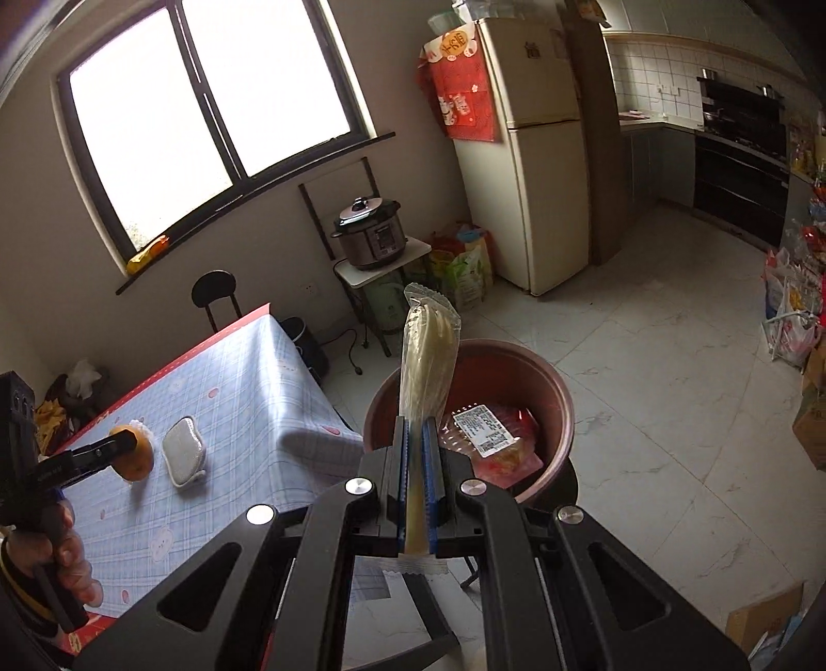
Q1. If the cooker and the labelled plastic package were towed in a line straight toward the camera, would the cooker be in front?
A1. no

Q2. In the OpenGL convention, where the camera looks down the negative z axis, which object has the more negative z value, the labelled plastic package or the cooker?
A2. the cooker

